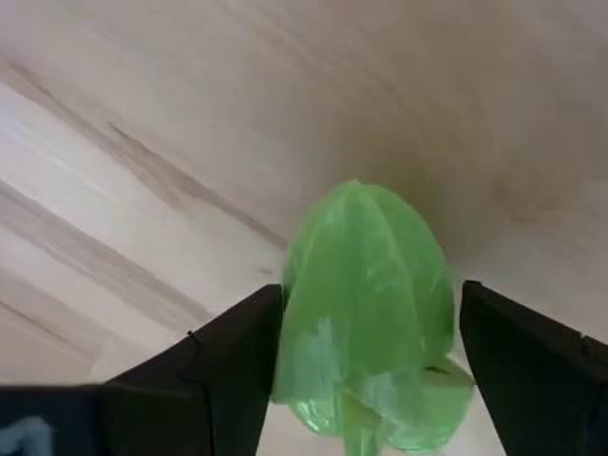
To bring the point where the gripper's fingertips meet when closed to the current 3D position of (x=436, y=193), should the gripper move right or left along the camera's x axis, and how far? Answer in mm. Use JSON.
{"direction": "right", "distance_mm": 17}

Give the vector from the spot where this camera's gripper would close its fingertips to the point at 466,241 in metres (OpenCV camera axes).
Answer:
(0.028, -0.015, 0.002)

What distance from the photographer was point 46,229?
0.154 metres

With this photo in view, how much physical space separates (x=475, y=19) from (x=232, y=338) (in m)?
0.079

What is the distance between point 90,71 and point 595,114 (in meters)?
0.125

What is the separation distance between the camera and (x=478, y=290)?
0.312 ft

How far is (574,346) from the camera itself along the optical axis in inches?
2.58

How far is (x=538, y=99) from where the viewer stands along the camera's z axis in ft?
0.284

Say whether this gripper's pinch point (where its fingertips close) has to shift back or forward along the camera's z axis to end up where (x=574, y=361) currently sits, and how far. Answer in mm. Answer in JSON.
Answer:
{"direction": "back", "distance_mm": 47}

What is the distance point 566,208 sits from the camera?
0.098 m

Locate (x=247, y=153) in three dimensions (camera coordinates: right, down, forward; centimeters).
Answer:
(-1.5, -2.0, 11.4)

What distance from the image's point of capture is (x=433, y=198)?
0.349 feet

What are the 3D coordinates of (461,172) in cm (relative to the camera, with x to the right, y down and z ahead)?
(4.0, -1.4, 10.0)

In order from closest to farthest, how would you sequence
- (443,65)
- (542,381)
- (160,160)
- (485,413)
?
(542,381)
(443,65)
(160,160)
(485,413)

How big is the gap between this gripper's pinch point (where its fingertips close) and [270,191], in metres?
0.041

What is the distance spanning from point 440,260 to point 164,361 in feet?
0.211

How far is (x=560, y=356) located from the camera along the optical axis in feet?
0.205

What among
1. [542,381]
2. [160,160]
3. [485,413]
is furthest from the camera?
[485,413]

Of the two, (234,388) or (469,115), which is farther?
(469,115)

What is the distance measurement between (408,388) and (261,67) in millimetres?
82

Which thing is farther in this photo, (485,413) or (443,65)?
(485,413)

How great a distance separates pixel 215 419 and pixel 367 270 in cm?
4.4

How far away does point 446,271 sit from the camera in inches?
3.83

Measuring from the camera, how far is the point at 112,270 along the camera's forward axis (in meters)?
0.157

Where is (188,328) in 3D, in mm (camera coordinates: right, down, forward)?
(-45, 40, 164)

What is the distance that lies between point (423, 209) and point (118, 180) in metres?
0.093

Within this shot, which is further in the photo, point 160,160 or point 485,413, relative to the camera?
point 485,413
